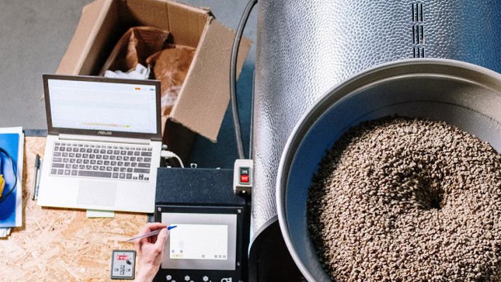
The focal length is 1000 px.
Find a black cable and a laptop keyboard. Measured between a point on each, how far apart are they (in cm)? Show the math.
Black cable: pixel (233, 75), depth ~ 282.0 cm
Laptop keyboard: pixel (101, 160), depth ~ 278.8 cm
Difference in the image plane ~ 44.3 cm
Depth difference = 282.0 - 278.8 = 3.2 cm
Total distance = sqrt(difference in the image plane**2 + depth difference**2) = sqrt(44.3**2 + 3.2**2) = 44.4 cm
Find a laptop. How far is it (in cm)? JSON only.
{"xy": [100, 143], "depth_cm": 281.9}
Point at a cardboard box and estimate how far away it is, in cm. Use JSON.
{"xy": [185, 31], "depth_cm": 321.4}
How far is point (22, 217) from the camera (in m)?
2.712
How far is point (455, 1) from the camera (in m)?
1.916
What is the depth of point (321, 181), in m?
1.791
